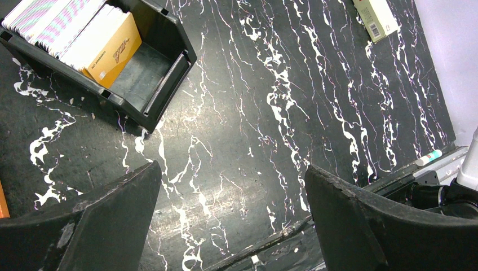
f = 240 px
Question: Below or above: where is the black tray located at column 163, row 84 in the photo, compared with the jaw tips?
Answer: above

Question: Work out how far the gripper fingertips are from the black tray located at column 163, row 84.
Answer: 18.3 cm

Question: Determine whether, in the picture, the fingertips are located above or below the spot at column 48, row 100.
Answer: below

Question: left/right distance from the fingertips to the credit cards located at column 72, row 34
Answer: left by 16.3 cm

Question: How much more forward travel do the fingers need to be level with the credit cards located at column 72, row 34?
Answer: 15.7 cm

